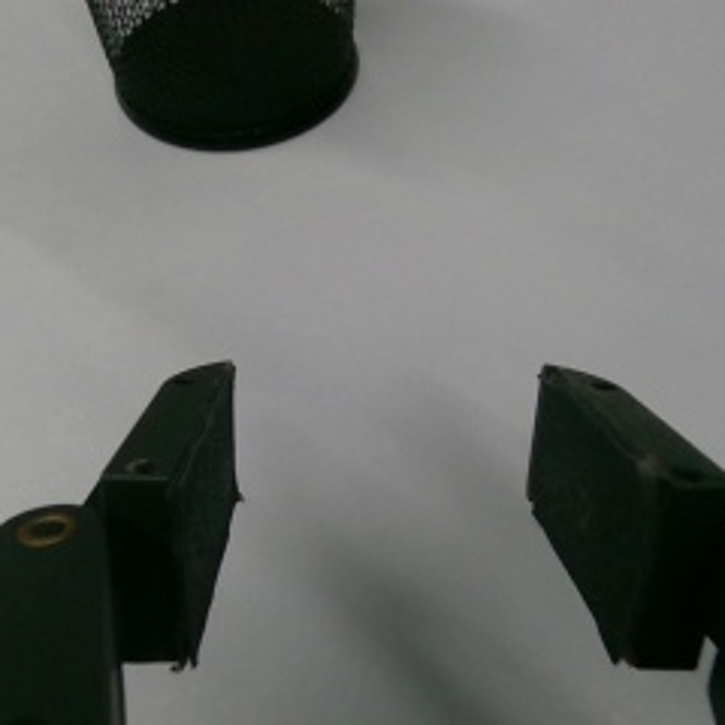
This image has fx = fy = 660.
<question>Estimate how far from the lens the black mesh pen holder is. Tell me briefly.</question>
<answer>Close to 7.4 inches.</answer>
